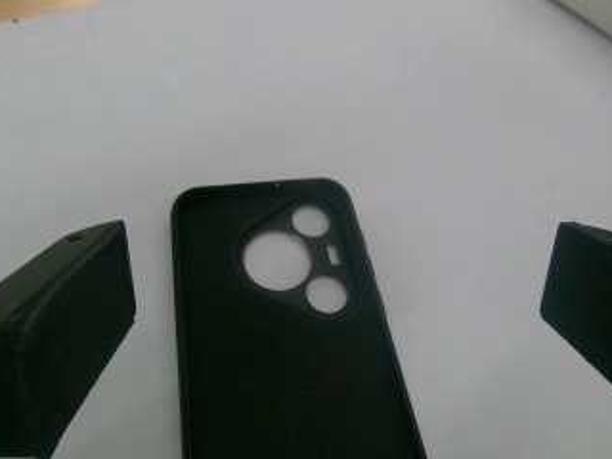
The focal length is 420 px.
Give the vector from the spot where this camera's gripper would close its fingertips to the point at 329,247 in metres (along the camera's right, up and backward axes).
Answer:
(0.004, -0.006, -0.077)

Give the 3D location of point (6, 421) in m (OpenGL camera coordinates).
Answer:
(-0.042, -0.027, -0.056)

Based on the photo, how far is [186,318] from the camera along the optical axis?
0.160m

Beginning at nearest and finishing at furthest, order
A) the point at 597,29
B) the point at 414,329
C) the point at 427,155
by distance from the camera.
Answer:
the point at 414,329 → the point at 427,155 → the point at 597,29

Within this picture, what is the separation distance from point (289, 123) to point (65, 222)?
12.1cm

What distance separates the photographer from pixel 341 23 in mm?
283

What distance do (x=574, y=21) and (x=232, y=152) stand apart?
30.4 cm

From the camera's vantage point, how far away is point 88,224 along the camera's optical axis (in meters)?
0.175

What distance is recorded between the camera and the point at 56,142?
0.639ft

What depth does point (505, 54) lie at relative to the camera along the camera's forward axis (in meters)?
0.295

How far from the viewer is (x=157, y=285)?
0.166 metres

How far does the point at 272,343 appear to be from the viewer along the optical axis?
0.160m

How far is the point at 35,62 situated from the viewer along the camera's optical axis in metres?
0.220

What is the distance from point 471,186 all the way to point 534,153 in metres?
0.054

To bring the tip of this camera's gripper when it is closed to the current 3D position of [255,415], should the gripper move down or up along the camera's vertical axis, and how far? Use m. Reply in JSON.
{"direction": "down", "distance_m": 0.064}

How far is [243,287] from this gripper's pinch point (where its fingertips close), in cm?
7.0

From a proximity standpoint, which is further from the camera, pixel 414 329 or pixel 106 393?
pixel 414 329

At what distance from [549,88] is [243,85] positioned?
0.668ft

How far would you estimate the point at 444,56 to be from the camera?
0.924ft

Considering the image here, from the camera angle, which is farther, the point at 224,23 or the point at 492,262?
the point at 224,23

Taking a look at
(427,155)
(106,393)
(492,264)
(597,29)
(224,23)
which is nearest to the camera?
(106,393)

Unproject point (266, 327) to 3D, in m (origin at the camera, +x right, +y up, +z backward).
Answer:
(-0.016, -0.039, -0.163)

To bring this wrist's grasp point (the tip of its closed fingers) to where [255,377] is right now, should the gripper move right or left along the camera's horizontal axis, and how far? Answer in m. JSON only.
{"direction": "left", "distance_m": 0.025}

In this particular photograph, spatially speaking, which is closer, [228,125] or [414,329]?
[414,329]

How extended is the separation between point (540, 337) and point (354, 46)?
0.202 meters

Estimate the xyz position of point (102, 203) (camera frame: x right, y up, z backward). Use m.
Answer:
(-0.091, 0.012, -0.182)

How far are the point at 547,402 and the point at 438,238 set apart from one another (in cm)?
8.0
